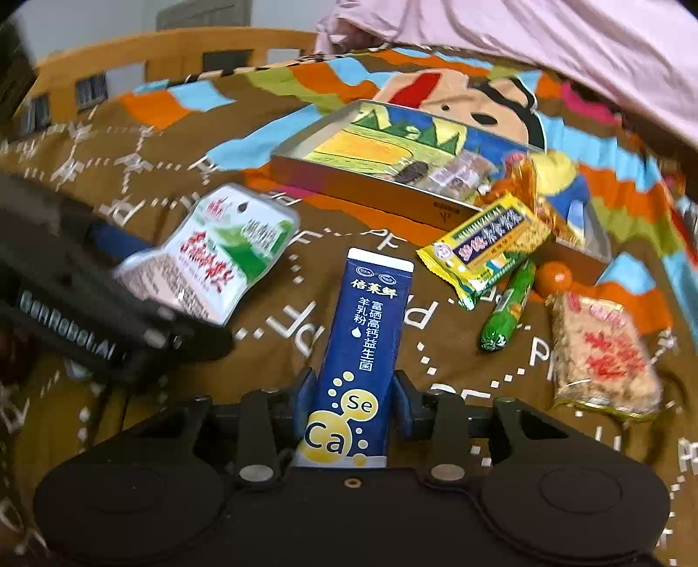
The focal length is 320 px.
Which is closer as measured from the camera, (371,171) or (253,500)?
(253,500)

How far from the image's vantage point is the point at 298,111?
1.230 feet

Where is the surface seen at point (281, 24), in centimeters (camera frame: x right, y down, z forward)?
(-29.7, -114.0, 95.8)

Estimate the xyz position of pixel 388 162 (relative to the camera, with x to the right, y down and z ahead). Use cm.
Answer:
(4.2, -16.6, 36.5)

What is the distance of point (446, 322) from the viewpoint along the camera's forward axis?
0.629ft

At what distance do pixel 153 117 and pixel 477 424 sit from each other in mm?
406

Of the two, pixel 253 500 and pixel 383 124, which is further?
pixel 383 124

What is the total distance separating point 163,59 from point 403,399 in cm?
62.8

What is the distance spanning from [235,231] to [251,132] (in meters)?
0.22

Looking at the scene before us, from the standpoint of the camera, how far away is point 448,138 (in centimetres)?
41.9

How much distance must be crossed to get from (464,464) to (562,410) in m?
0.13

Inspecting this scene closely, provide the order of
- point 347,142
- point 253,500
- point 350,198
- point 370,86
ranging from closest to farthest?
point 253,500
point 350,198
point 347,142
point 370,86

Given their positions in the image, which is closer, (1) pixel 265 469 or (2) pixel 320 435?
(1) pixel 265 469

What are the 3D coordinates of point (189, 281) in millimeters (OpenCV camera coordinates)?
(-91, -11, 165)

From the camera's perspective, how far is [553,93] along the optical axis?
0.44 m

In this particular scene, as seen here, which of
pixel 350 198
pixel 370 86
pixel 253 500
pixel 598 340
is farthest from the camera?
pixel 370 86

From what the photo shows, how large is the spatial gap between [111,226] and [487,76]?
24.84 inches

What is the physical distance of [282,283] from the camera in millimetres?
180

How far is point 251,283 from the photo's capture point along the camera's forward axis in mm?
155

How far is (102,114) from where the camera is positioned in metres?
0.23

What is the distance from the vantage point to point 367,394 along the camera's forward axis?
12.6 cm

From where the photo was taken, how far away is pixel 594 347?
0.16 meters

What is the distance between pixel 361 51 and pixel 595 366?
2.735 ft
